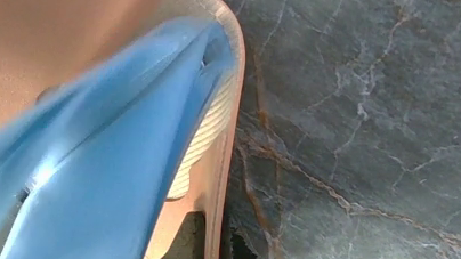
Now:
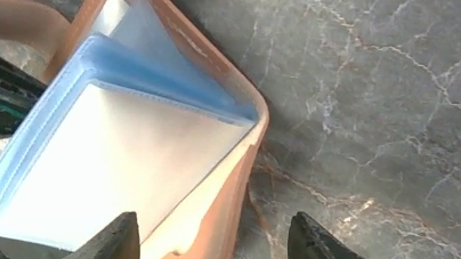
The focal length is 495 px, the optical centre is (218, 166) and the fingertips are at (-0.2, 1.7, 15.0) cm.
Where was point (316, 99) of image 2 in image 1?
[352, 69]
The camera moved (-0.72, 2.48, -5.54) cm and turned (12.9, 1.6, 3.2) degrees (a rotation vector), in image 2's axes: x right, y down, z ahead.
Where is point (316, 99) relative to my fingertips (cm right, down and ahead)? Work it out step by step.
Match in image 1: (352, 69)
Lens distortion: small
With the camera's turn undone = (352, 69) rotated by (-12.9, -1.6, -3.2) degrees = (332, 175)
Disparity in y = 175 - 99 = 76 px
Pixels from centre = 175 - 166 = 9 px
Depth = (focal length * move down - pixels from centre * move ahead) / disparity = (495 * 2.48 - 9 * (-5.54)) / 76 = (1227.6 - (-49.86)) / 76 = 1277.46 / 76 = 16.8 cm
Right of the camera = (x - centre x) * depth / focal length = (316 - 218) * 16.8 / 495 = 3.3 cm
Down from the camera = (y - centre y) * depth / focal length = (99 - 166) * 16.8 / 495 = -2.3 cm
From the fingertips = (right, down, depth) - fingertips = (3.3, -2.3, 16.8) - (-0.2, 1.7, 15.0) = (3.5, -4.0, 1.8) cm
If I closed now, would that point be between the fingertips? no
